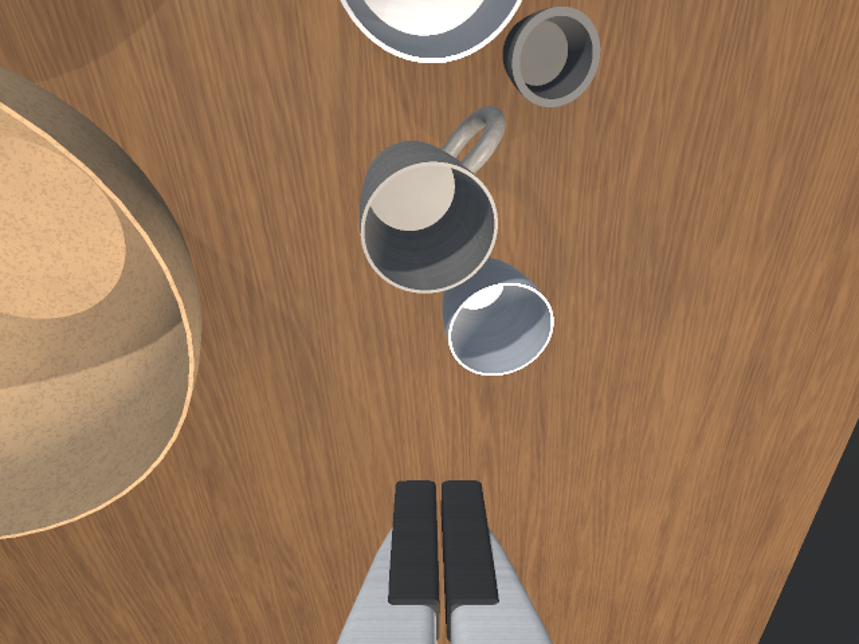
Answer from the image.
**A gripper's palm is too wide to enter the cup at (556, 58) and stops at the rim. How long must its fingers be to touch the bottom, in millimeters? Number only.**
27

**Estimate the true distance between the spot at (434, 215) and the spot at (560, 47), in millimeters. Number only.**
121

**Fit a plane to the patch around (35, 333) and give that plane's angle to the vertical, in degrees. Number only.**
48

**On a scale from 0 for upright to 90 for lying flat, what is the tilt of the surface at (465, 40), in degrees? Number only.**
17

